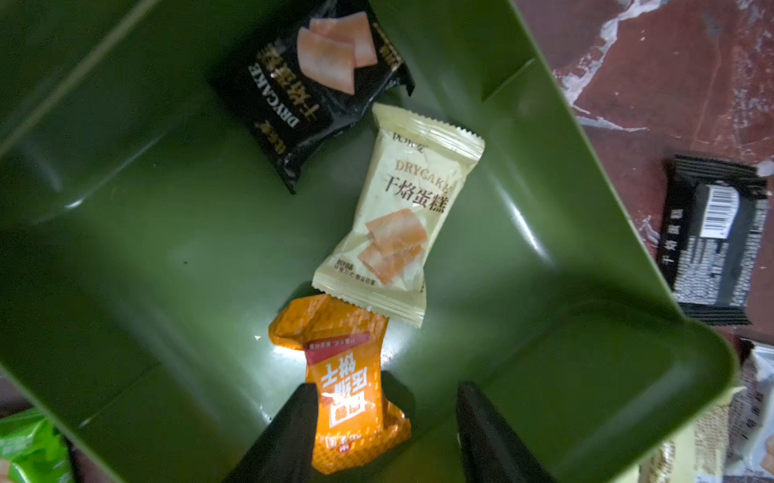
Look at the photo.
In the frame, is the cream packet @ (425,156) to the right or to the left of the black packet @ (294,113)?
right
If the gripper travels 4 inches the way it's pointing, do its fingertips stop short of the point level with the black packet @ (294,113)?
nope
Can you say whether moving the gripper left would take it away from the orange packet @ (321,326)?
nope
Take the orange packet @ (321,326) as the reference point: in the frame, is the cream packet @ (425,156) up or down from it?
up
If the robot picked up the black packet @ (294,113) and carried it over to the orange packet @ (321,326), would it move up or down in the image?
down
